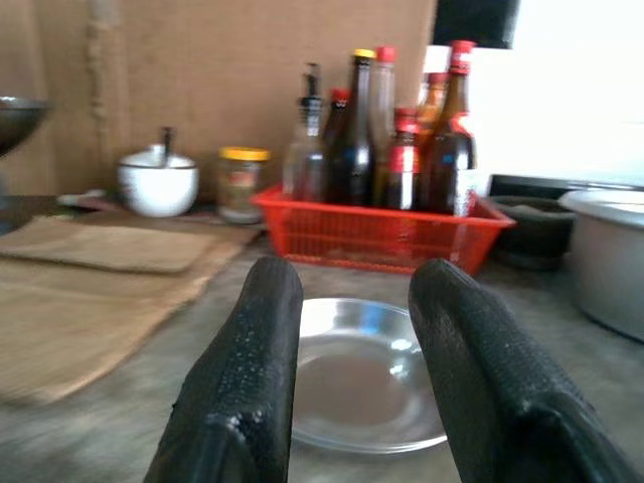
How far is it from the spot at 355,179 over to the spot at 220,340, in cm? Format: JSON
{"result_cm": 45.1}
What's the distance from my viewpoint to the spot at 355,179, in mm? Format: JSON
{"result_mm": 506}
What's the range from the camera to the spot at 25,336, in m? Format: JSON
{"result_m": 0.296}
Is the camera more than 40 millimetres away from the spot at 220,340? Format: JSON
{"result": true}
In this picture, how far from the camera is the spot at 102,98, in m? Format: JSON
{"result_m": 0.699}
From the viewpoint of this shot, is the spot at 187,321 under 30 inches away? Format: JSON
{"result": true}
